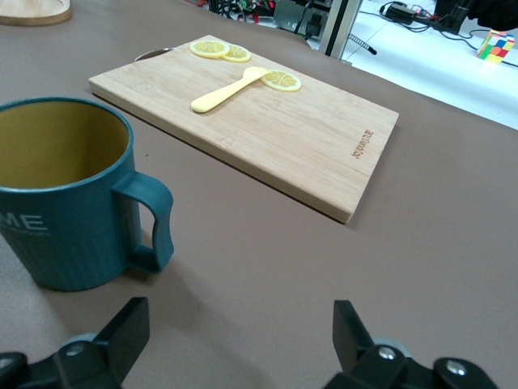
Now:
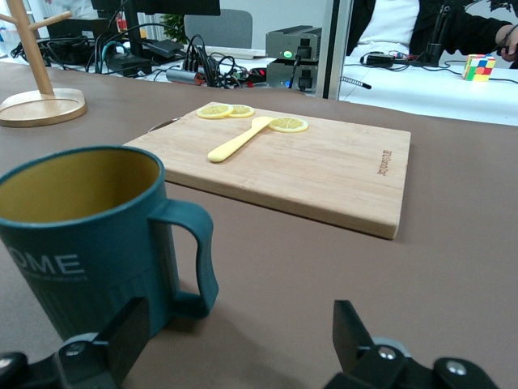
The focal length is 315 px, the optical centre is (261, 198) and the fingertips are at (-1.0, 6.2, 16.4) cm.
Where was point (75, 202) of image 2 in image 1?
[41, 154]
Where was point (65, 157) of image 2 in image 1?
[31, 106]
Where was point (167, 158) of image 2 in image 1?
[149, 98]
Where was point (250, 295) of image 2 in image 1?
[204, 256]
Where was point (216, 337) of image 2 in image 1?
[167, 290]
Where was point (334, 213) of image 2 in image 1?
[299, 190]
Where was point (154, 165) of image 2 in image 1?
[124, 131]
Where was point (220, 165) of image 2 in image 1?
[202, 117]
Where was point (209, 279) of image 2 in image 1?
[164, 243]
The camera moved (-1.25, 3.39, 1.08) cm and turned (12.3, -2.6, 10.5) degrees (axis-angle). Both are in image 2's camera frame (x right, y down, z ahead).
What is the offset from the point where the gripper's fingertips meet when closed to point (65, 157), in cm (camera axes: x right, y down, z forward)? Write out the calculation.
Same point in image 1: (31, 106)
Lens distortion: small
With the camera's turn undone = (31, 106) rotated by (-12.3, 2.6, -10.5) degrees = (51, 217)
Disparity in y = 217 - 157 = 60 px
Pixels from centre = 217 - 198 = 19 px
Depth = (focal length * move down - pixels from centre * move ahead) / disparity = (315 * 3.39 - 19 * 1.08) / 60 = (1067.85 - 20.52) / 60 = 1047.33 / 60 = 17.5 cm
Right of the camera = (x - centre x) * depth / focal length = (65 - 261) * 17.5 / 315 = -10.9 cm
Down from the camera = (y - centre y) * depth / focal length = (157 - 198) * 17.5 / 315 = -2.3 cm
From the fingertips = (right, down, depth) - fingertips = (-10.9, -2.3, 17.5) - (-1.0, 6.2, 16.4) = (-9.9, -8.5, 1.1) cm
Between the fingers? no
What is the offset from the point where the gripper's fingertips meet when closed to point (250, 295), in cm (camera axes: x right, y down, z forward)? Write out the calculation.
Same point in image 1: (204, 256)
Lens distortion: small
With the camera's turn undone = (204, 256) rotated by (-12.3, 2.6, -10.5) degrees = (234, 338)
Disparity in y = 338 - 295 = 43 px
Pixels from centre = 338 - 198 = 140 px
Depth = (focal length * move down - pixels from centre * move ahead) / disparity = (315 * 3.39 - 140 * 1.08) / 43 = (1067.85 - 151.2) / 43 = 916.65 / 43 = 21.3 cm
Right of the camera = (x - centre x) * depth / focal length = (250 - 261) * 21.3 / 315 = -0.7 cm
Down from the camera = (y - centre y) * depth / focal length = (295 - 198) * 21.3 / 315 = 6.6 cm
From the fingertips = (right, down, depth) - fingertips = (-0.7, 6.6, 21.3) - (-1.0, 6.2, 16.4) = (0.3, 0.4, 4.9) cm
Between the fingers? no
